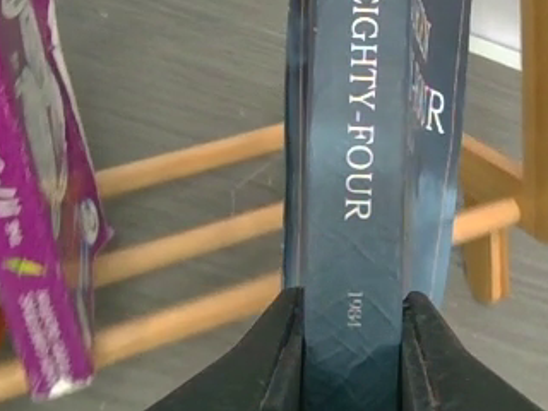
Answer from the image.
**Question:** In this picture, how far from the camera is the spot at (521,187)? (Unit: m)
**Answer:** 0.363m or so.

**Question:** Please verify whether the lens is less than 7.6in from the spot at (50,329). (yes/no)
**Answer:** no

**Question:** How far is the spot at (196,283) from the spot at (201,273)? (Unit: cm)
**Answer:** Roughly 0.7cm in a straight line.

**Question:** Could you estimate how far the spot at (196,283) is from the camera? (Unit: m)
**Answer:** Roughly 0.433m.

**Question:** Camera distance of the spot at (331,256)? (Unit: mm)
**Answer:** I'd estimate 110mm.

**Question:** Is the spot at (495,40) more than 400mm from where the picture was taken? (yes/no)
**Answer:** yes

